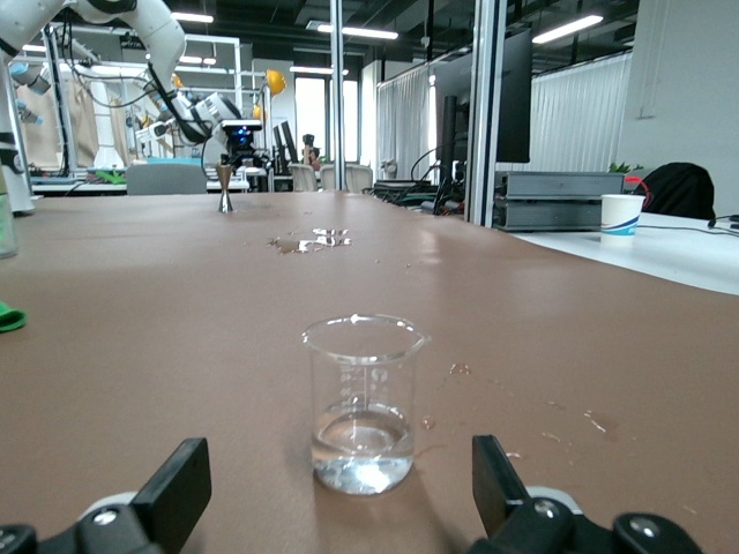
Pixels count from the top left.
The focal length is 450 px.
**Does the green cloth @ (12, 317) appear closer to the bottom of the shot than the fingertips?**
no

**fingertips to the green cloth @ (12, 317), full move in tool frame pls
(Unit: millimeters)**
270 left, 8 up and 188 forward

